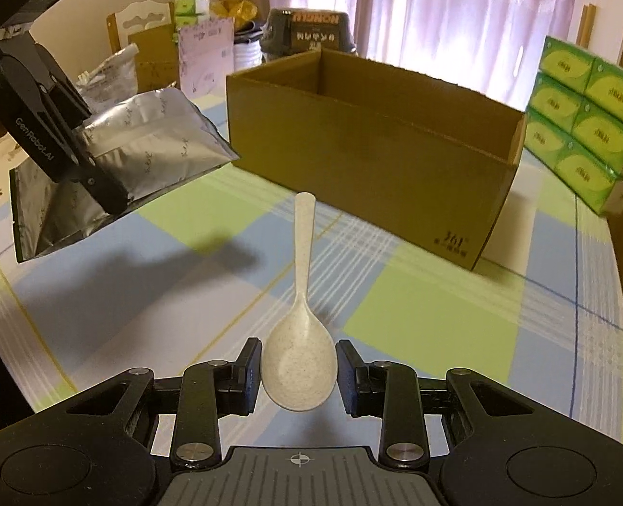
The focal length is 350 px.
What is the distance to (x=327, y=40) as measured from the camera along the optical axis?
649 millimetres

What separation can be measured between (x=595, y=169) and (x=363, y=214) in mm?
441

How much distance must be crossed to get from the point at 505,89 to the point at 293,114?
1.358 m

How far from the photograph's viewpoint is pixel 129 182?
0.231m

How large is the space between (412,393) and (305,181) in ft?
1.165

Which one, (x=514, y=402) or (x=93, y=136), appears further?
(x=93, y=136)

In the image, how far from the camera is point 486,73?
126.8 centimetres

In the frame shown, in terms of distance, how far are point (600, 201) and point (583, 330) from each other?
29.8cm

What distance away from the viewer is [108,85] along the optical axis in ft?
3.388

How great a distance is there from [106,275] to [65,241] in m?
0.090

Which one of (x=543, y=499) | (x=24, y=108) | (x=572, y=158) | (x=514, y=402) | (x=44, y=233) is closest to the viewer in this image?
(x=543, y=499)

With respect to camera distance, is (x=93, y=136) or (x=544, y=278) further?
(x=544, y=278)

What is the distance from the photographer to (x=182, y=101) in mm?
252

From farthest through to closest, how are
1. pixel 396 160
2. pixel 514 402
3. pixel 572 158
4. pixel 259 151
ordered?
pixel 572 158
pixel 259 151
pixel 396 160
pixel 514 402

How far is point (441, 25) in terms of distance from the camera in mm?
1247

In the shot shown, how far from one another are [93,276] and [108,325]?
6.7 cm

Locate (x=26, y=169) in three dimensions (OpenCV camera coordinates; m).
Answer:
(-0.222, -0.068, 0.209)

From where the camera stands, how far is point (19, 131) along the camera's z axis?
0.461ft

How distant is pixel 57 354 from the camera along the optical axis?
9.28 inches

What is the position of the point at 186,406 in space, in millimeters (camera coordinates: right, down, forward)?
(-28, 34, 72)

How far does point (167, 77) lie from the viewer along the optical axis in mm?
1162

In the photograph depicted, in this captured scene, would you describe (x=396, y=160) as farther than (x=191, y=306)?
Yes

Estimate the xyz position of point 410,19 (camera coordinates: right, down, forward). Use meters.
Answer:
(0.445, -1.028, 1.297)
